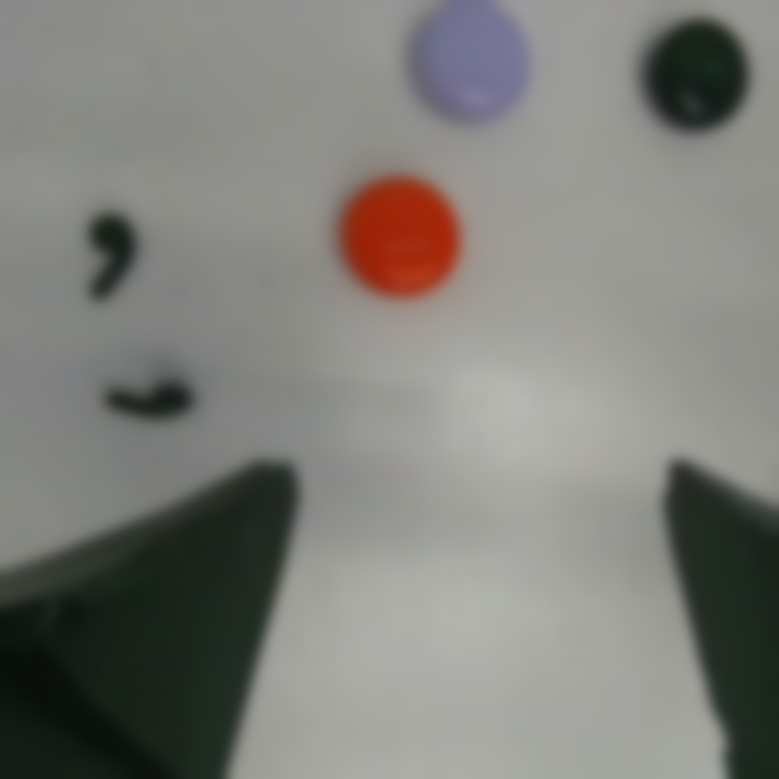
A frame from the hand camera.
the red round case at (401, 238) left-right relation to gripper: left
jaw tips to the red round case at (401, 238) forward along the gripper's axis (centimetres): 12.9
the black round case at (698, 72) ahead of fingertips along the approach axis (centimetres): 21.5
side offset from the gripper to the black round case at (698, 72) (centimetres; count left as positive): -9.8
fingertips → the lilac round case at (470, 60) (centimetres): 19.1
